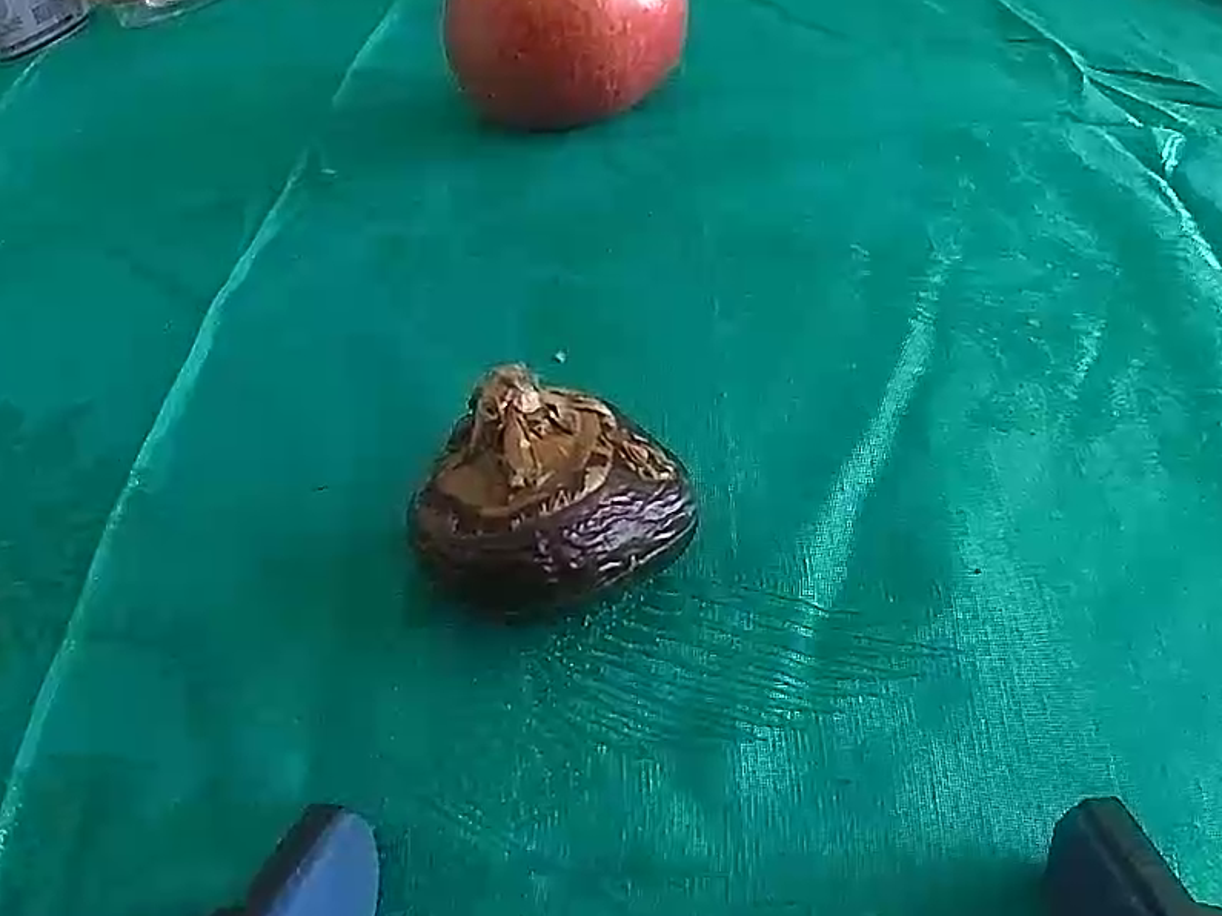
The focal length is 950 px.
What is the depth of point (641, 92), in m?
0.235
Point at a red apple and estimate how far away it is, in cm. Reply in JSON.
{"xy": [567, 3], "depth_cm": 20.4}
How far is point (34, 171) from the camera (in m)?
0.269
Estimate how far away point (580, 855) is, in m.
0.119
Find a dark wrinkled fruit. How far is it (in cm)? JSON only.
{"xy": [551, 495], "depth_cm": 12.5}
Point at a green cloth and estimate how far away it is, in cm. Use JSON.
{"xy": [1165, 406], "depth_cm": 16.6}
